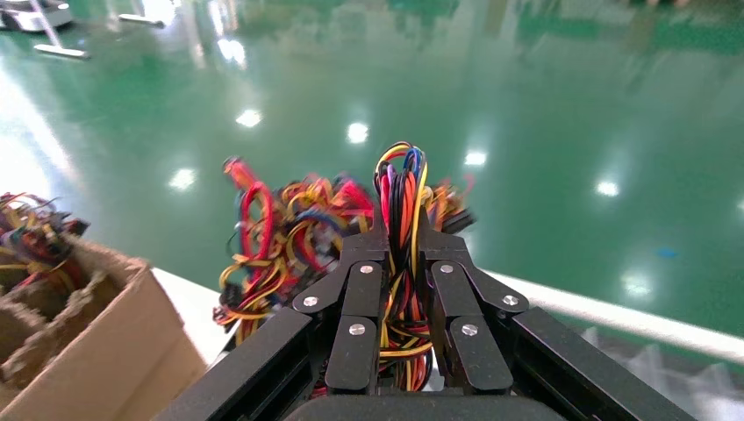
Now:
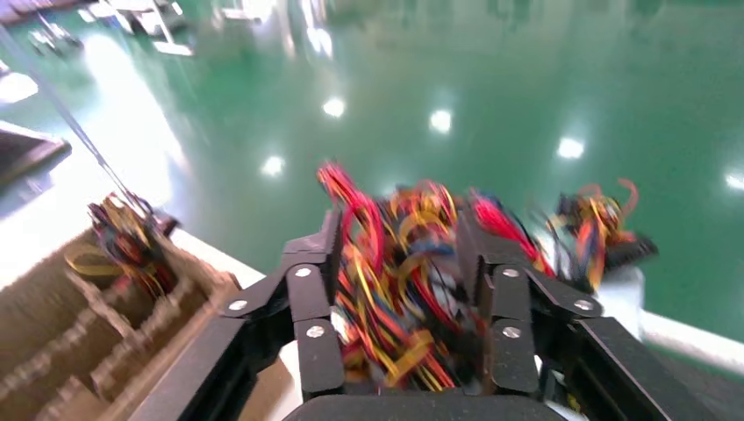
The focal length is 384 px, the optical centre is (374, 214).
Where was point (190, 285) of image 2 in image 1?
[103, 279]
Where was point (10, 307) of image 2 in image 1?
out of view
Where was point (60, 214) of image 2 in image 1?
out of view
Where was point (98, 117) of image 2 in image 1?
out of view
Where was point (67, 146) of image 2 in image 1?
out of view
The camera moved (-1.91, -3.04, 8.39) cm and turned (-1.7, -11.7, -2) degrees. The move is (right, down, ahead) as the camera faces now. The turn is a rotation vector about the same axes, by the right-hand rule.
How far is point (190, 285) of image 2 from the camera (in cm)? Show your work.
Same point in image 1: (103, 279)
Lens distortion: small
Without the rotation = (103, 279) rotated by (1.7, 11.7, 2) degrees = (206, 254)
Parallax in y = 254 - 285 = -31 px
Pixels from centre = 254 - 214 = 40 px
Depth = (focal length · move down - pixels from centre · move ahead) / parallax = (384 · (-3.04) - 40 · 8.39) / (-31) = (-1167.36 - 335.6) / (-31) = -1502.96 / (-31) = 48.5 cm
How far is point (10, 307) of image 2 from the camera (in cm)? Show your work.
Same point in image 1: out of view, so can't triangulate
Estimated depth ≈ 47.1 cm
